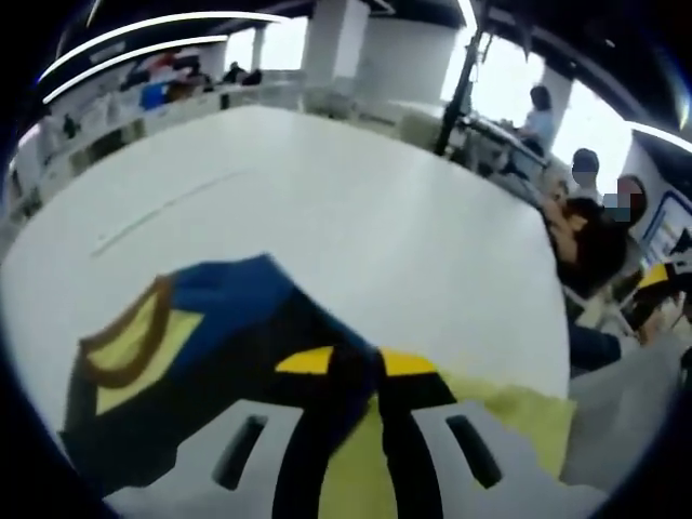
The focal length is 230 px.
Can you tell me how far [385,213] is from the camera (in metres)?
0.307

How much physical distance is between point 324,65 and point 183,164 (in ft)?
13.624

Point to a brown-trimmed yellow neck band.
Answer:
[123,341]

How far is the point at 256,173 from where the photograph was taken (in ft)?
1.105

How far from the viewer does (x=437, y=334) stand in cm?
18.5

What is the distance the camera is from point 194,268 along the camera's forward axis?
17.9 centimetres

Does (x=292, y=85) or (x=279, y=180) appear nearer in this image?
(x=279, y=180)

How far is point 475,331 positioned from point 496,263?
131 mm

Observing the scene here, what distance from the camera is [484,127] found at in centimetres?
52.2

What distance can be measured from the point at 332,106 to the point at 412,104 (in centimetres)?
125.7

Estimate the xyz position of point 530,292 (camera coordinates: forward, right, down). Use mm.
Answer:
(245, 242, 54)

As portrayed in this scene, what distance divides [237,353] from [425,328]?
0.154 meters

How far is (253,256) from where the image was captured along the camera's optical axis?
0.208m

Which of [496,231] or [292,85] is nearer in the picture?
[496,231]

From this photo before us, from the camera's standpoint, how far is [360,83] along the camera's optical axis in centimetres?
379.4

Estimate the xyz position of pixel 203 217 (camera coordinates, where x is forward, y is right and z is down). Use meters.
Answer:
(0.241, -0.187, -0.044)

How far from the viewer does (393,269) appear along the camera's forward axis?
23.4 cm

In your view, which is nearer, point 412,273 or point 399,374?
point 399,374
